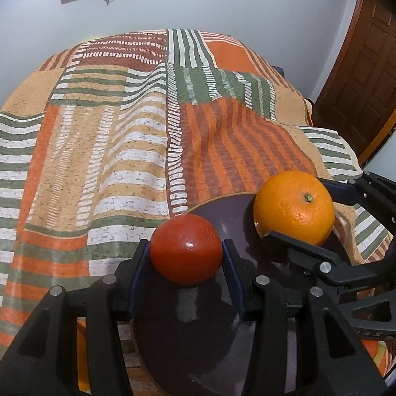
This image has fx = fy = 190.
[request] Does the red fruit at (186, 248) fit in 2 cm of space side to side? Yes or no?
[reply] no
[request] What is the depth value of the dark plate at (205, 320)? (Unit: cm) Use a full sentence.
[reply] The range from the camera to the dark plate at (205, 320) is 10.9 cm.
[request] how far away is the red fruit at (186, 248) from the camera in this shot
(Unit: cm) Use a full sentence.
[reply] The range from the camera to the red fruit at (186, 248) is 9.3 cm.
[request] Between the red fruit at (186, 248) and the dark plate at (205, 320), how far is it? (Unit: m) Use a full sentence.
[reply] The 3D distance between the dark plate at (205, 320) and the red fruit at (186, 248) comes to 0.062 m.
